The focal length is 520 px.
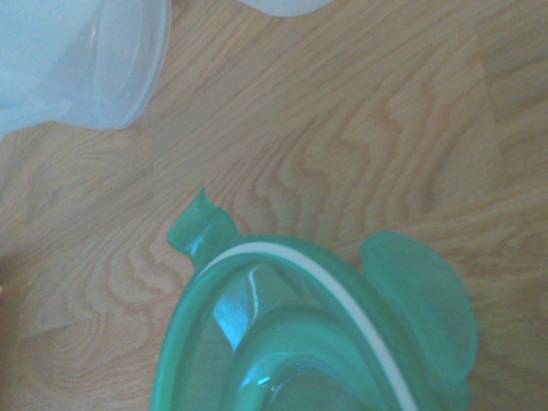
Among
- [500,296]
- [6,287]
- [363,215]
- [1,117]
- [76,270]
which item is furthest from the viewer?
[6,287]

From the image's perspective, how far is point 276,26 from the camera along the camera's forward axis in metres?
0.22

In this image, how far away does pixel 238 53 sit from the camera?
0.780ft

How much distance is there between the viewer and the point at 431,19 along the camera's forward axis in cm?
16.0

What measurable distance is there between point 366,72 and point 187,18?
137 mm

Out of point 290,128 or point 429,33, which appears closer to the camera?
point 429,33

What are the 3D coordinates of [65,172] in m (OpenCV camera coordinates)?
(-0.159, -0.021, 0.395)

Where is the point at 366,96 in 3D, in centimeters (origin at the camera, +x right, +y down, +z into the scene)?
(3.1, -3.5, 17.6)

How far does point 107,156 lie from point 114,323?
107 millimetres

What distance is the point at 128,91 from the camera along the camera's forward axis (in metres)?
0.30

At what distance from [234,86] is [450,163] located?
0.12 meters

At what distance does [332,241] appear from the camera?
181mm

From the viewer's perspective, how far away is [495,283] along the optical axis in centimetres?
13.6

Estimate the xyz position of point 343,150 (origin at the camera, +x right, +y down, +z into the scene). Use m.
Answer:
(0.024, -0.018, 0.181)

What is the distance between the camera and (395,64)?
0.17 m

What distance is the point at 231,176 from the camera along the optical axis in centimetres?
23.2

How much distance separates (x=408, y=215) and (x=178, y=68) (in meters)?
0.17

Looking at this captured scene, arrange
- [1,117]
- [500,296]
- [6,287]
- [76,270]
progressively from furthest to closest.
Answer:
[6,287]
[76,270]
[1,117]
[500,296]

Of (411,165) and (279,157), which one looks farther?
(279,157)

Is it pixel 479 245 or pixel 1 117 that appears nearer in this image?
pixel 479 245

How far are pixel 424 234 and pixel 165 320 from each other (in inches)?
6.01

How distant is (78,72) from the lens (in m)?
0.28

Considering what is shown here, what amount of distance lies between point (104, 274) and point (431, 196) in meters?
0.23
